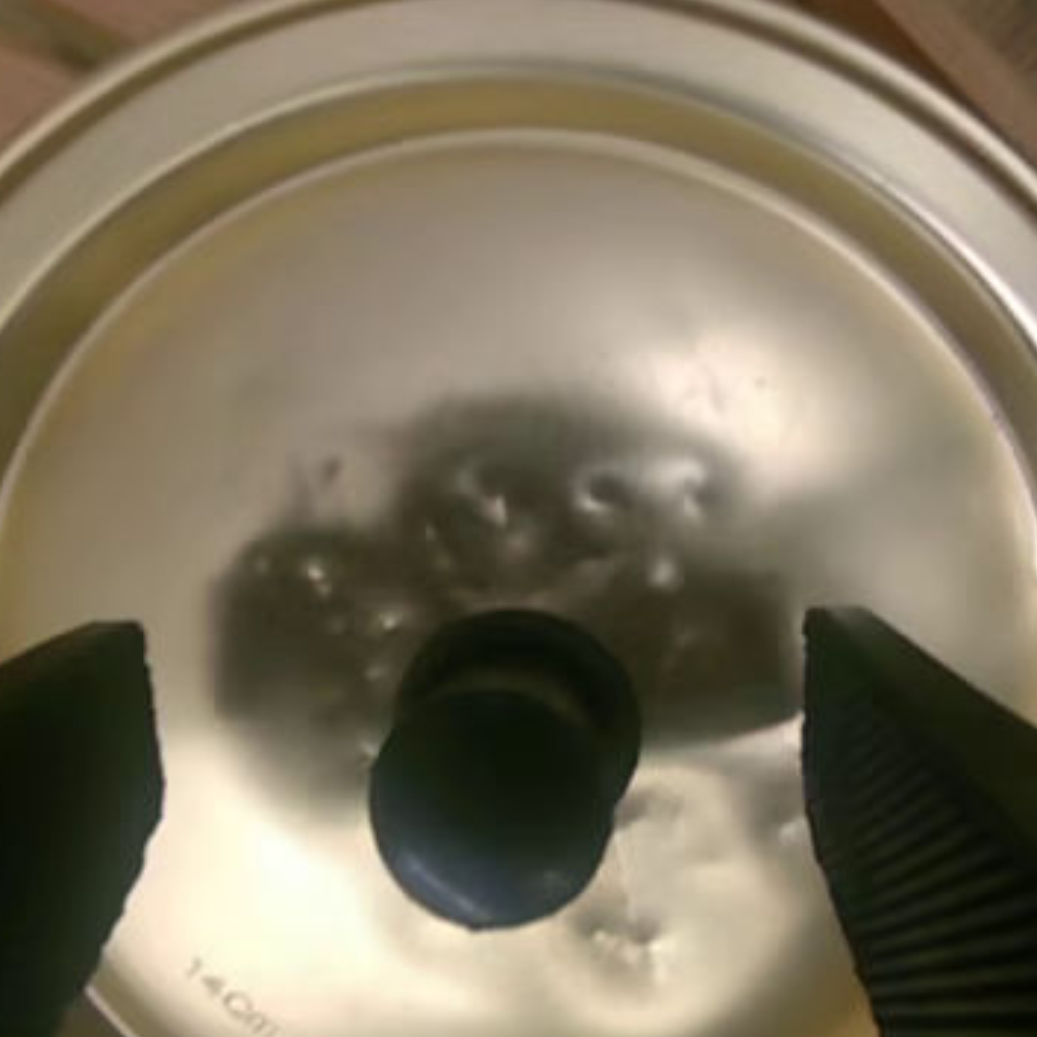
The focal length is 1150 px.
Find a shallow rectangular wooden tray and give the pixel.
This image doesn't seem to have a shallow rectangular wooden tray in it.
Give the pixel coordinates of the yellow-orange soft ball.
I can't find the yellow-orange soft ball in this picture.
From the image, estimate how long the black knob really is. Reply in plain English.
The length of the black knob is about 3.3 centimeters.
